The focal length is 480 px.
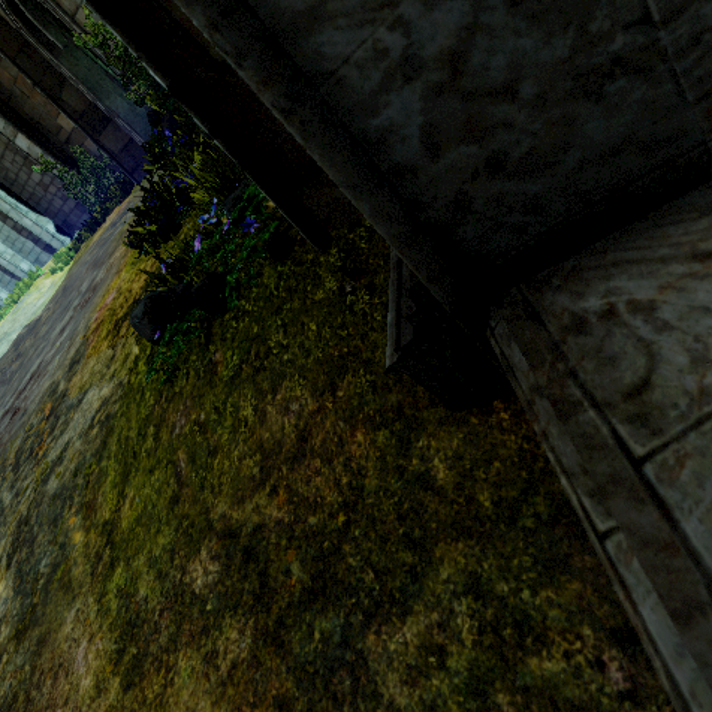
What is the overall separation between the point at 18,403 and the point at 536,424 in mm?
7015

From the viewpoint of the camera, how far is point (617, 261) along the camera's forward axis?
0.82 meters

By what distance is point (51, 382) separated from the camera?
196 inches

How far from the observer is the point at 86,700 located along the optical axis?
6.17 ft

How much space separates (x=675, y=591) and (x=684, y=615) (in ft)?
0.08

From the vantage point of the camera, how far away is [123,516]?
2.31 meters

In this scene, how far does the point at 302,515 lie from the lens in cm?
168

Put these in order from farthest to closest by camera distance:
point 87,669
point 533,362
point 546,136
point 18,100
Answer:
point 18,100, point 87,669, point 533,362, point 546,136

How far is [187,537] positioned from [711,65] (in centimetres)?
209

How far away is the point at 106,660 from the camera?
1.92 meters

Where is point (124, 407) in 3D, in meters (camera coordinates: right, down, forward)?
(-1.41, 0.31, 2.79)

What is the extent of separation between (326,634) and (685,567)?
3.63 ft

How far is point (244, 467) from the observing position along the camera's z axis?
6.38 ft

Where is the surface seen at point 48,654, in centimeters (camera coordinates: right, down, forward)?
(-148, 142, 222)

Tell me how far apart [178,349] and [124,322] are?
184 cm

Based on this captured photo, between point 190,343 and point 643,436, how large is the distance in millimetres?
2347

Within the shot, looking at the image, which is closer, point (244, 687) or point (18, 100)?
point (244, 687)

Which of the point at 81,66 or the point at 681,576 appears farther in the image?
the point at 81,66

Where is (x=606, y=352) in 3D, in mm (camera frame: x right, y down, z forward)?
(369, -8, 758)

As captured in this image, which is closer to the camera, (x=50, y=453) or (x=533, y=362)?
(x=533, y=362)

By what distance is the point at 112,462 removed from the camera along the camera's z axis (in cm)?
260

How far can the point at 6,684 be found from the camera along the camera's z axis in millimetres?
2367

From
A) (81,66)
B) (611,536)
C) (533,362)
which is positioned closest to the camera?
(611,536)
